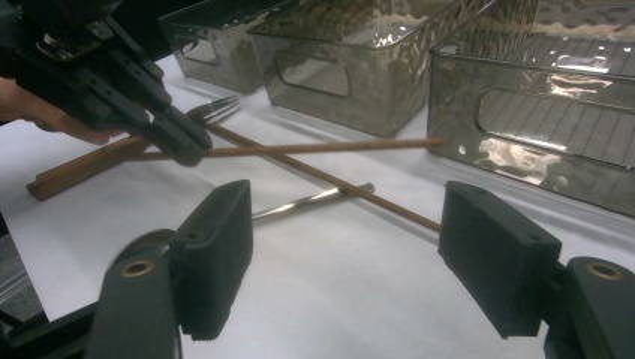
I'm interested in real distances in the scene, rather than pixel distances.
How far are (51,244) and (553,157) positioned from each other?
0.341 metres

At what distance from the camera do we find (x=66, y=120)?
0.207 m

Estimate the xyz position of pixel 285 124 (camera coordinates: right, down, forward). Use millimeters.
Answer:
(-30, -52, 312)

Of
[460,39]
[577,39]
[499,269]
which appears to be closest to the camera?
[499,269]

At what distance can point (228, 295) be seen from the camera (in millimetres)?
75

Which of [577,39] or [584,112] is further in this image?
[577,39]

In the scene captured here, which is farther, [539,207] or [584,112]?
[539,207]

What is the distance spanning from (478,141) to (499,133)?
0.013 meters

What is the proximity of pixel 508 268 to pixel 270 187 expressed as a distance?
19.2cm

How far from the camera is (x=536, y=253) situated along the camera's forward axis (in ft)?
0.218

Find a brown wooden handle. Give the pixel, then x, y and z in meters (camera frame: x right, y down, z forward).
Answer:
(74,172), at (-0.220, -0.006, 0.292)

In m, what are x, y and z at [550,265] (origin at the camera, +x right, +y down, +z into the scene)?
(0.049, 0.018, 0.067)

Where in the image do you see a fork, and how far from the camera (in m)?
(217,111), 0.346 m

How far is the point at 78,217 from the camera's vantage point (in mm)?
258

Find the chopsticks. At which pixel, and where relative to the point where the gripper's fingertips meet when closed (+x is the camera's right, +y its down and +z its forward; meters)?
(322, 148), offset (-0.004, -0.031, 0.152)

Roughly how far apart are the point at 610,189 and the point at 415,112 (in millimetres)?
144

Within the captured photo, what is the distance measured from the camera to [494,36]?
0.908ft

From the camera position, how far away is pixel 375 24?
460 mm

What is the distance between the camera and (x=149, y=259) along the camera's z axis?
6.5 cm

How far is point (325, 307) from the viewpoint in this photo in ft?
0.553
